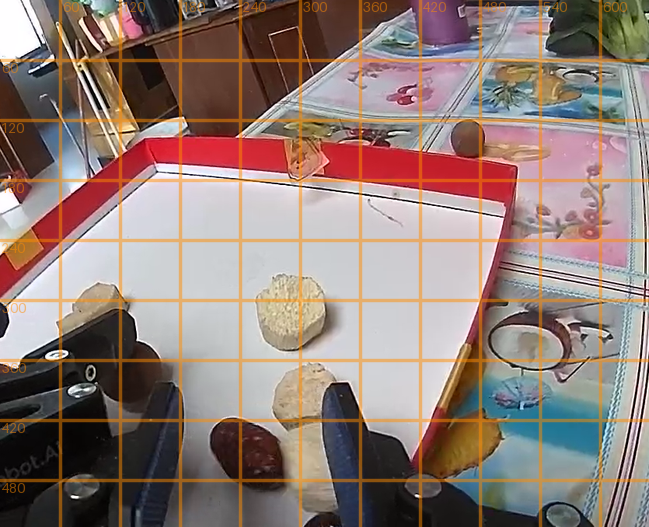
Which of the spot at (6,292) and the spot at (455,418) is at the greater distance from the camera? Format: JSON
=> {"estimate": "spot at (6,292)"}
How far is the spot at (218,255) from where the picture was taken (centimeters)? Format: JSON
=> {"estimate_cm": 24.5}
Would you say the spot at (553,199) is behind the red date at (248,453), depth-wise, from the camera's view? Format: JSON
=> {"estimate": true}
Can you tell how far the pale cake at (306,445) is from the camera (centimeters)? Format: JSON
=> {"estimate_cm": 13.4}
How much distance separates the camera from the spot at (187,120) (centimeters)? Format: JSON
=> {"estimate_cm": 171.6}
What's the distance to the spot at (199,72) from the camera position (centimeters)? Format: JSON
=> {"estimate_cm": 152.5}
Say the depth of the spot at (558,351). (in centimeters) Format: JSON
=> {"estimate_cm": 16.3}
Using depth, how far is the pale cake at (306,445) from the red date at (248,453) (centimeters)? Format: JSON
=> {"estimate_cm": 1.9}
